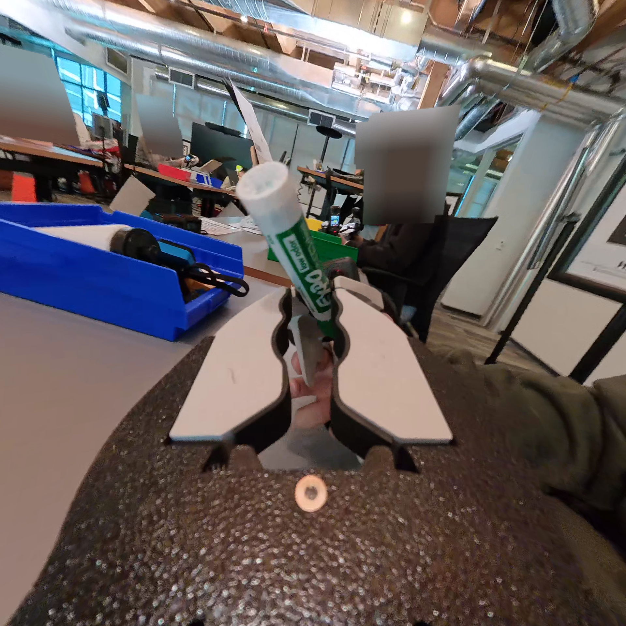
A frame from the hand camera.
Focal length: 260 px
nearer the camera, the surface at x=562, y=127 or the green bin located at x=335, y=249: green bin located at x=335, y=249
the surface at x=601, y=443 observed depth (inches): 9.6
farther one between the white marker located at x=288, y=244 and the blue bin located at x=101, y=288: blue bin
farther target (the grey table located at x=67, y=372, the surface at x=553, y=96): surface at x=553, y=96
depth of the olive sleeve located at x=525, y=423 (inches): 10.3
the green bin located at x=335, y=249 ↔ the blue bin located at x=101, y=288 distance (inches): 24.4
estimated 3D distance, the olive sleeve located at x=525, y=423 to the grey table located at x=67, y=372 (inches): 17.9
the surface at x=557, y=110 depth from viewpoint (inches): 107.3
